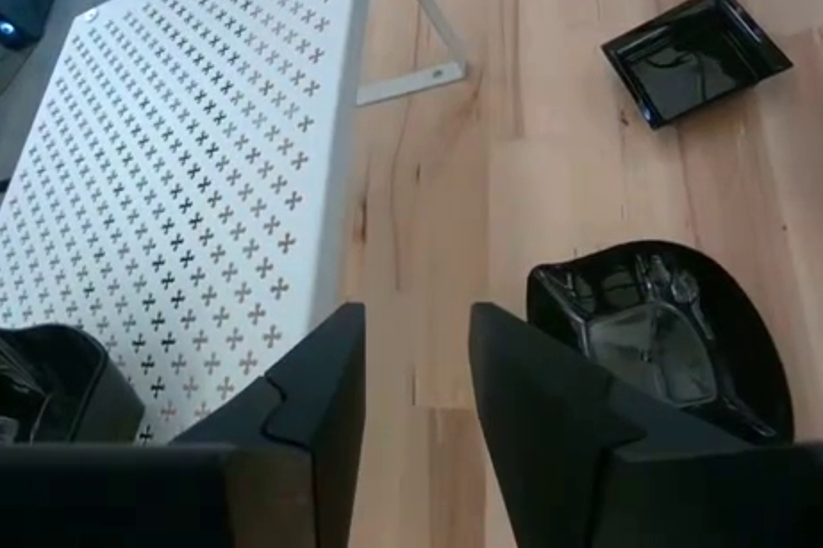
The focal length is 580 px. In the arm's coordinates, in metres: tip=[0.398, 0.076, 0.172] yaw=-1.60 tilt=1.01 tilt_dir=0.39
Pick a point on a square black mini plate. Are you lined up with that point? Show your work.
Square black mini plate: pixel (698, 54)
Going straight down, the gripper lands at: (625, 463)
Offset right in the picture ≈ 0.077 m
Offset up in the picture ≈ 0.180 m
Picture right, in the arm's axes = (cos(yaw), sin(yaw)) = (cos(-1.60), sin(-1.60)) = (-0.029, -1.000)
Picture up, in the arm's axes = (-sin(yaw), cos(yaw)) = (1.000, -0.029)
Move = offset right × picture right + offset up × picture up = 0.077 × (-0.029, -1.000) + 0.180 × (1.000, -0.029) = (0.178, -0.082) m
New position = tip + move = (0.398, 0.076) + (0.178, -0.082) = (0.576, -0.006) m
Length of the move = √(0.178² + (-0.082)²) = 0.196 m
Lined up (within 0.02 m)? 0.196 ≥ 0.02, so no
